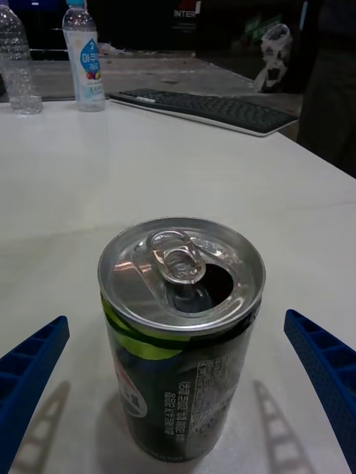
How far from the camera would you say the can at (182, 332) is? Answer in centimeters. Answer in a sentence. In camera coordinates, the can at (182, 332) has a depth of 7.6 centimeters.
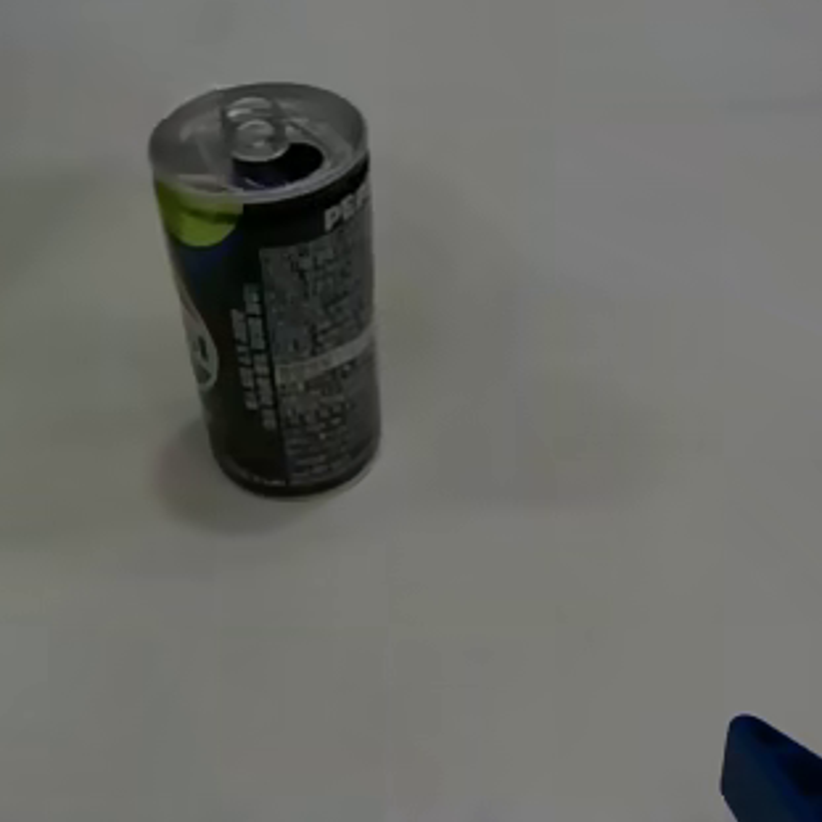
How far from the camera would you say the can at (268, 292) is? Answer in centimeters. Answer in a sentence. In camera coordinates, the can at (268, 292) has a depth of 24.7 centimeters.
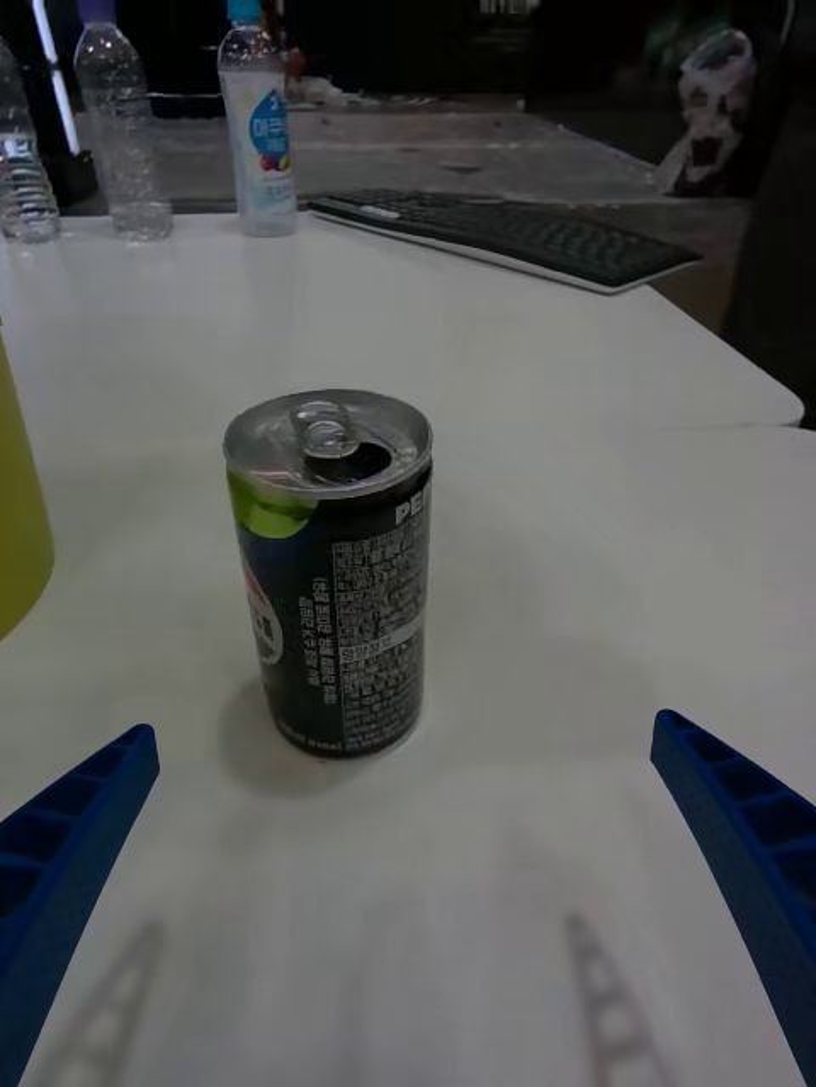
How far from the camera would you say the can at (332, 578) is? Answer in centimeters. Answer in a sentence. In camera coordinates, the can at (332, 578) has a depth of 16.4 centimeters.
